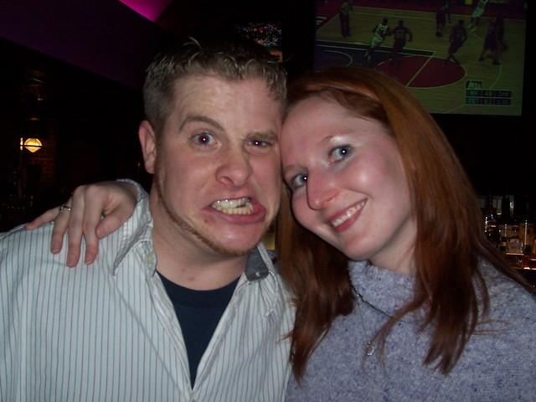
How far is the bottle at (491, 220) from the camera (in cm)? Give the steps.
Edge pixels: (488, 198), (493, 244)
Physical span ≈ 26.3 cm
Span in pixels = √((493 − 488)² + (244 − 198)²) = 46 px
Focal length ≈ 710 px
Depth = focal length × physical span ÷ span in pixels = 710 × 26.3 ÷ 46 = 405.9 cm
